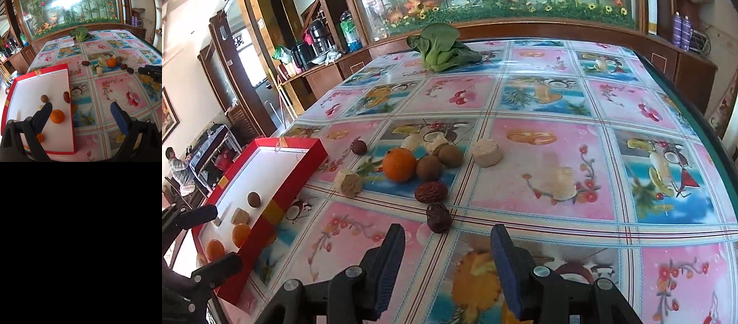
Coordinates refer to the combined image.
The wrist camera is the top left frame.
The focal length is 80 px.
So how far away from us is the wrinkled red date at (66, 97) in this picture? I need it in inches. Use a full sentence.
From where the picture was taken, the wrinkled red date at (66, 97) is about 7 in away.
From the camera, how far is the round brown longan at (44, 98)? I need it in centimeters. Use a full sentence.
Looking through the camera, the round brown longan at (44, 98) is about 18 cm away.
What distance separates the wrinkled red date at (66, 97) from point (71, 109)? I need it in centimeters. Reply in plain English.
Straight-line distance, the wrinkled red date at (66, 97) to point (71, 109): 3 cm.
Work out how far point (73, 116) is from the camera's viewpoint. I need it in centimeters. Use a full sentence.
Point (73, 116) lies at roughly 16 cm from the camera.
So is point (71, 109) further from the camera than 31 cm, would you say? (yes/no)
no
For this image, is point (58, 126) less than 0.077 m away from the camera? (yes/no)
no
